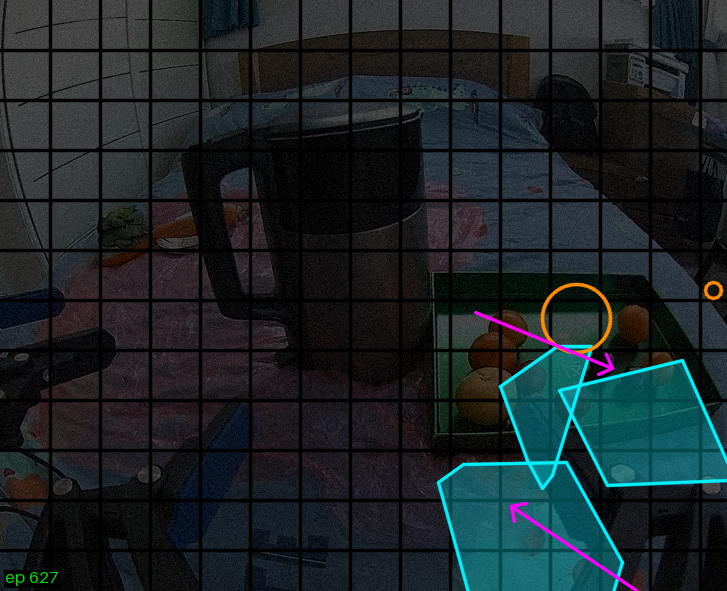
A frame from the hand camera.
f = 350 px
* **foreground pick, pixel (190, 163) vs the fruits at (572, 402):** pixel (190, 163)
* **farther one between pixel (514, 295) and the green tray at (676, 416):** pixel (514, 295)
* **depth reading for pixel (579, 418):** 25.3 cm
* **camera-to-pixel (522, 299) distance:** 39.7 cm
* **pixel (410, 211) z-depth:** 25.8 cm
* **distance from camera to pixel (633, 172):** 124.3 cm
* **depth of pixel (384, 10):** 137.1 cm
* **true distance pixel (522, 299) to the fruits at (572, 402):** 17.5 cm
